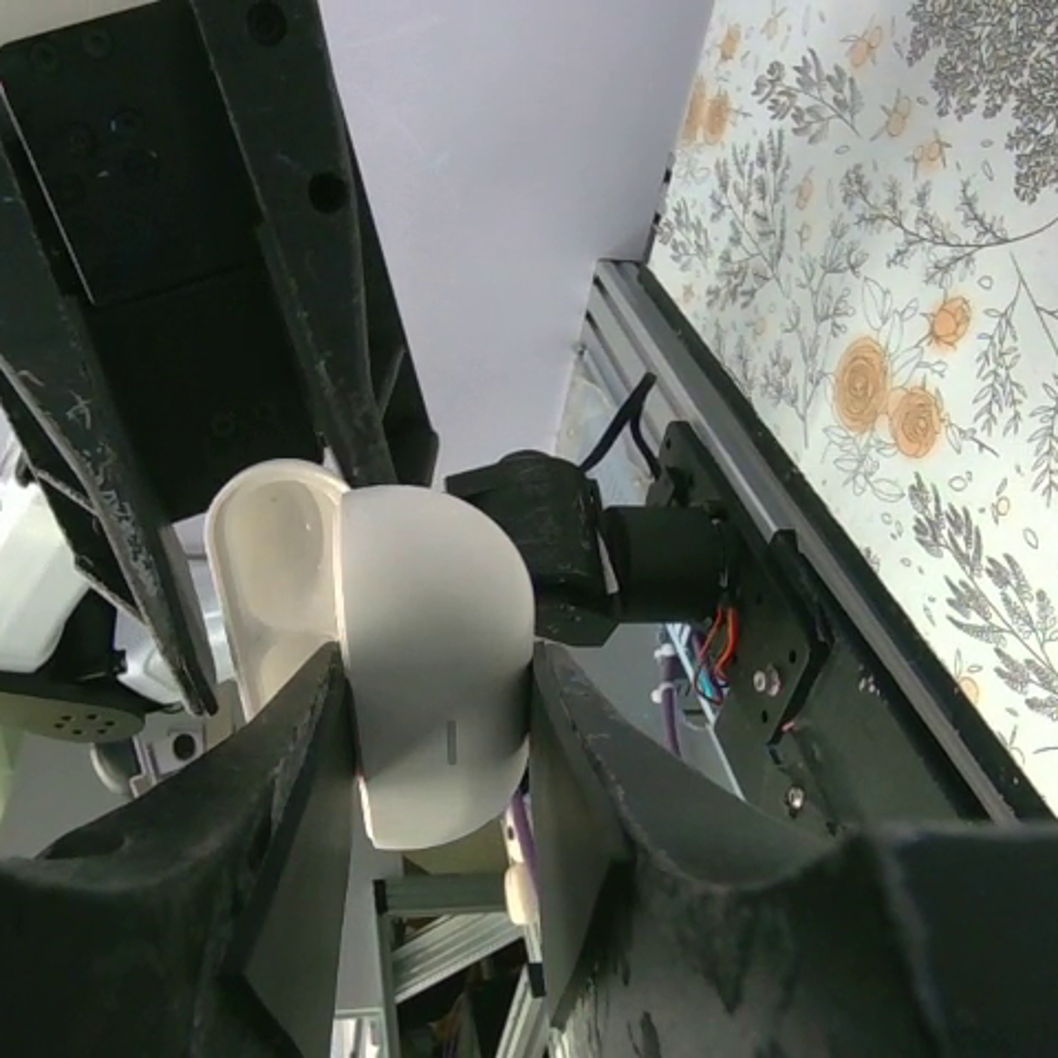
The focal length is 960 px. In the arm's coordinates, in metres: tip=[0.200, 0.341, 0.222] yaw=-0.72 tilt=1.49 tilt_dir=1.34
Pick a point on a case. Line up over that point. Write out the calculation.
Case: pixel (444, 761)
Spot straight below the gripper: (442, 656)
Gap right in the image ~ 0.015 m
Gap up in the image ~ -0.015 m
Image right, in the arm's axes = (cos(yaw), sin(yaw)) = (cos(-0.72), sin(-0.72)) = (0.752, -0.659)
Image up, in the arm's axes = (-sin(yaw), cos(yaw)) = (0.659, 0.752)
Move = gap right * image right + gap up * image up = 0.015 * (0.752, -0.659) + (-0.015) * (0.659, 0.752) = (0.001, -0.021) m
Target = tip + move = (0.200, 0.341) + (0.001, -0.021) = (0.201, 0.320) m
Length of the move = sqrt(0.001**2 + (-0.021)**2) = 0.021 m
Lined up before moving (within 0.02 m)? 0.021 >= 0.02, so no
